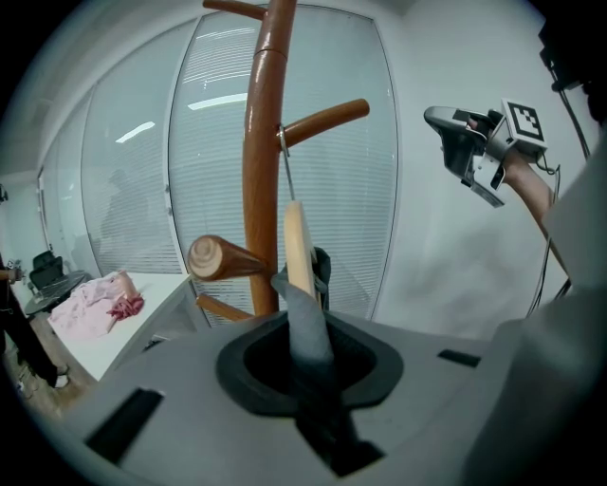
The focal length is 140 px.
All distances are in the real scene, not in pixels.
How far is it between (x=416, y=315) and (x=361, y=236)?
0.529m

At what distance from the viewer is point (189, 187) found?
477 mm

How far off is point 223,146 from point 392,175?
2.386 ft

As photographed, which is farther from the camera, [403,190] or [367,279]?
[367,279]

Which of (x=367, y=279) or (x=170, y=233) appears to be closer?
(x=170, y=233)

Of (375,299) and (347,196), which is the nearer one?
(347,196)

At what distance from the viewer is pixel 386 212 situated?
62.1 cm

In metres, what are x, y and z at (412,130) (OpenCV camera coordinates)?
(0.486, -0.504, 0.452)

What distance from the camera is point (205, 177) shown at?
0.477 meters

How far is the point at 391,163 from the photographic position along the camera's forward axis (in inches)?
21.45

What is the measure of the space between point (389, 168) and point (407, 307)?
713 millimetres

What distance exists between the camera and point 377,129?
0.487m

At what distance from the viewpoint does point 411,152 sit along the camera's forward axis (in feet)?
1.604

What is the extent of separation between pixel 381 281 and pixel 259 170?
844 mm

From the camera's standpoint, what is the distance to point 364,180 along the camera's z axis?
558 mm

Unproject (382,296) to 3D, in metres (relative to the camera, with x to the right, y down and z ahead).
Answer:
(0.471, 0.326, 0.764)

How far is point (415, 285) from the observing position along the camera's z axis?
1.939 ft
